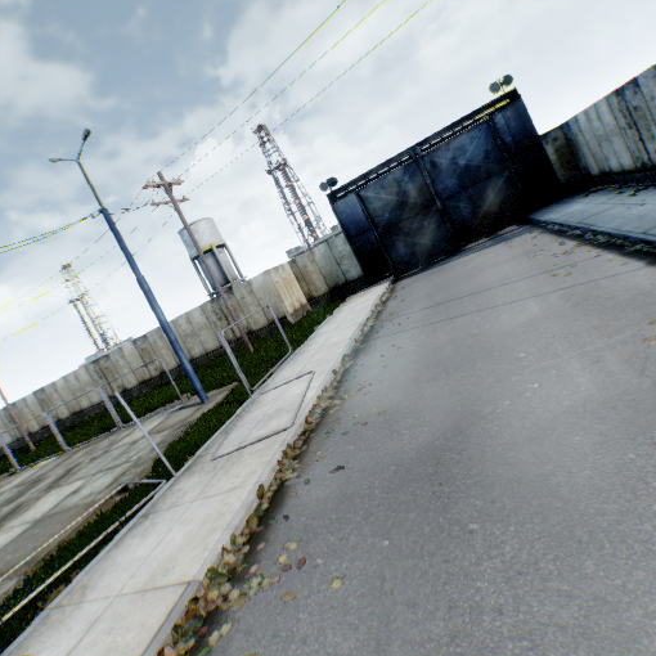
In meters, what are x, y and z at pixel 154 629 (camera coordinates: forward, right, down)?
(4.56, -1.86, 3.20)

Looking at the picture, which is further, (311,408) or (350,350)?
(350,350)

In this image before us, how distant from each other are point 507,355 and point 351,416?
3.00 m

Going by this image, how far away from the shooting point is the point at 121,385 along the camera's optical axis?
2826 cm

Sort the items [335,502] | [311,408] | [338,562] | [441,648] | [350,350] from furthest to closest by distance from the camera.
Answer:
[350,350] → [311,408] → [335,502] → [338,562] → [441,648]

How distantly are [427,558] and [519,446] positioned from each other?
173 centimetres

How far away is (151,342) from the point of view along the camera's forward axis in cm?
2656

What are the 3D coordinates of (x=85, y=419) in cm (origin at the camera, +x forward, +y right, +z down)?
(2792, -1669, 624)

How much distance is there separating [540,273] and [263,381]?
8940 mm

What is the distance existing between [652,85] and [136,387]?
29.7m

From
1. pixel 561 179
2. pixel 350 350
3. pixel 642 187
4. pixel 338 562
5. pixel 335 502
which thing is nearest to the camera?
pixel 338 562

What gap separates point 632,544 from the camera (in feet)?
10.9

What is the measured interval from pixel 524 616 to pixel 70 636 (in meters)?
5.25

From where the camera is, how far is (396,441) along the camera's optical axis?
636cm

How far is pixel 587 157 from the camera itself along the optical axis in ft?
62.2

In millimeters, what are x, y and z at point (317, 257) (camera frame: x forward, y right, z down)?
(25464, -740, -4446)

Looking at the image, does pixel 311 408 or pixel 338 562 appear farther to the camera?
pixel 311 408

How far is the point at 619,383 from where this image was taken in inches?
205

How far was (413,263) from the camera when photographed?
24.2 metres

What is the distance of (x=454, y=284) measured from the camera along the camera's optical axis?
14944mm

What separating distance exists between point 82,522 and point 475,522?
8.57 metres

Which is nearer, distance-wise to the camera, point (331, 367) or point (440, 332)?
point (440, 332)

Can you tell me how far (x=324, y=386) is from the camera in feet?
33.3
